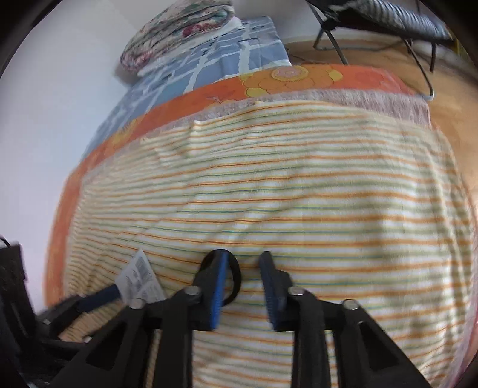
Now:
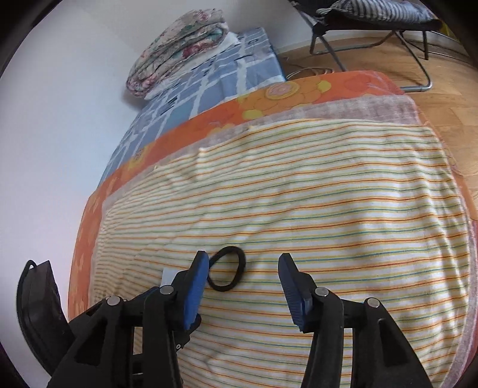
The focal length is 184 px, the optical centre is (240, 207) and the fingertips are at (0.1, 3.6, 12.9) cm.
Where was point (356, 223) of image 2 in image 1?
[376, 219]
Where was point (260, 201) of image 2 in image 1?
[266, 184]
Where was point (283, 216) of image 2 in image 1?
[294, 204]
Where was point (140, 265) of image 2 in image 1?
[117, 251]
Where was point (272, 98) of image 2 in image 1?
[279, 80]
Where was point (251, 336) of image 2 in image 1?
[251, 344]
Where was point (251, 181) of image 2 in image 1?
[256, 160]
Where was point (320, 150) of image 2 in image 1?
[336, 136]
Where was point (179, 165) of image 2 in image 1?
[169, 139]
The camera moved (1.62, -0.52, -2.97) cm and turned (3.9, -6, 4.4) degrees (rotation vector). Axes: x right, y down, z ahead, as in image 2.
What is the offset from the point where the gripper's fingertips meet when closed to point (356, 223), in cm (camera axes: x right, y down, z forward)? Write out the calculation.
Same point in image 1: (376, 219)
Lens distortion: too large to triangulate
Depth ≈ 12.1 cm
Right of the camera ≈ 9.0 cm
Down from the camera ≈ 1.2 cm
From the fingertips = (right, down, depth) − fingertips = (9.0, 1.2, 12.1) − (0.1, 3.6, 12.9) = (8.9, -2.4, -0.8) cm
Would the fingertips close on that exact spot? no
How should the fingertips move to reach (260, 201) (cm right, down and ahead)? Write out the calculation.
Same point in image 1: (266, 184)
Lens distortion: small
Corrected for the turn = (266, 184) rotated by (-3.9, 6, -4.4) degrees = (284, 194)
Disparity in x = 284 − 260 = 24 px
Pixels from centre = 284 − 240 = 44 px
Depth = (focal length × move right − pixels from centre × move ahead) / disparity = (184 × 1.62 − 44 × (-2.97)) / 24 = (298.08 − (-130.68)) / 24 = 428.76 / 24 = 17.9 cm
Right of the camera = (x − centre x) × depth / focal length = (260 − 240) × 17.9 / 184 = 1.9 cm
Down from the camera = (y − centre y) × depth / focal length = (201 − 207) × 17.9 / 184 = -0.6 cm
From the fingertips = (right, down, depth) − fingertips = (1.9, -0.6, 17.9) − (0.1, 3.6, 12.9) = (1.8, -4.2, 5.0) cm
Would the fingertips close on that exact spot? no
